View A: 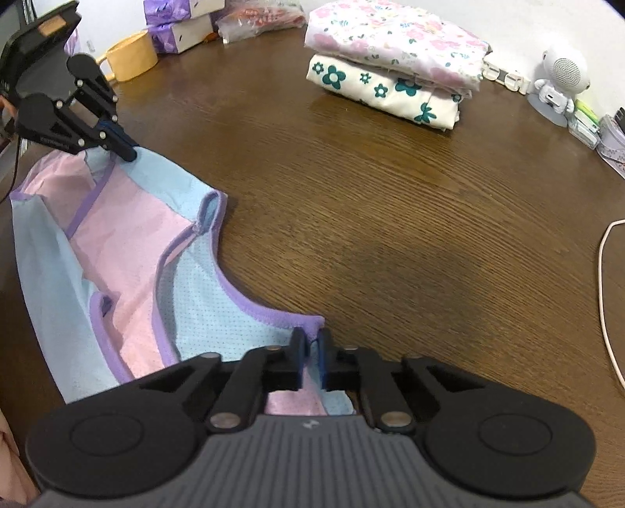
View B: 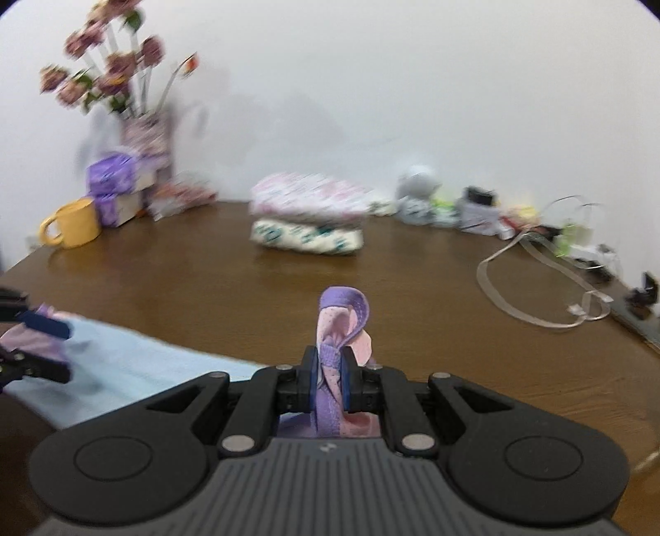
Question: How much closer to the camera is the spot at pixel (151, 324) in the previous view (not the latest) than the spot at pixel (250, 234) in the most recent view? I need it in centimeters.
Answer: 36.9

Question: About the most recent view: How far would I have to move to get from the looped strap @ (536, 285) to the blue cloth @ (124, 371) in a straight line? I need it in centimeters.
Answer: 60.4

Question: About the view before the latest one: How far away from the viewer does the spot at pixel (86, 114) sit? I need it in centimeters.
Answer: 21.1

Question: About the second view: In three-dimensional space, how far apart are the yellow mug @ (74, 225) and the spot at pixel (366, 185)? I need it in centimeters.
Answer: 66.0

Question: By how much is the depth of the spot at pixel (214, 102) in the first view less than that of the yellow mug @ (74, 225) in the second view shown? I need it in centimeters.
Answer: 14.3

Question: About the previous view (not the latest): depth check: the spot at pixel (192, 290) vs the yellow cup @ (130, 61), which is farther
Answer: yellow cup @ (130, 61)

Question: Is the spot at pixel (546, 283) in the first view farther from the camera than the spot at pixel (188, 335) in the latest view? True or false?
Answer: False

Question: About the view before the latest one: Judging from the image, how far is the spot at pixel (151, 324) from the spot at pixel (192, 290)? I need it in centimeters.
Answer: 3.9

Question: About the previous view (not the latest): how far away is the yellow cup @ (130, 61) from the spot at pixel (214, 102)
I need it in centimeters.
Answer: 28.4

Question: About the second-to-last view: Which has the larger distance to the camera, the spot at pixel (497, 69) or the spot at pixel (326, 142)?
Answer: spot at pixel (497, 69)

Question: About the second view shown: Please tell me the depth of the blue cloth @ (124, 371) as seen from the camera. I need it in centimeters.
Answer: 23.3

